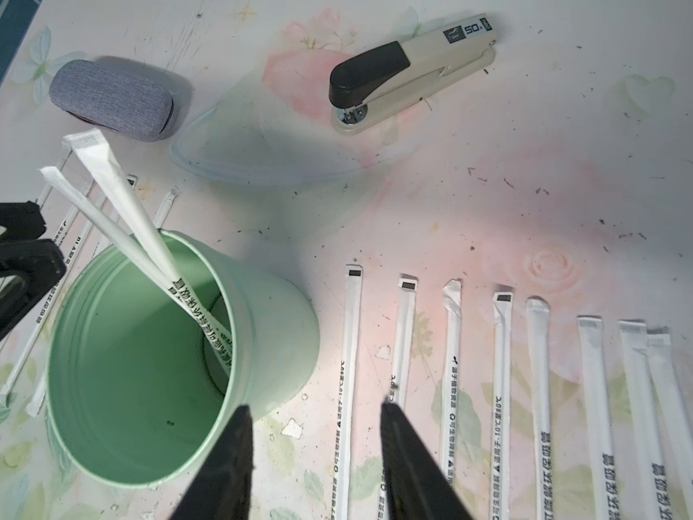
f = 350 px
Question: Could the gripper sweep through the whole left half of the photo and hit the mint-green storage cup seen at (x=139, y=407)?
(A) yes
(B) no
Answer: (A) yes

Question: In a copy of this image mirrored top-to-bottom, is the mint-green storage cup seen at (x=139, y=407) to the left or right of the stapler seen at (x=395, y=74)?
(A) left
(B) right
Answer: (A) left

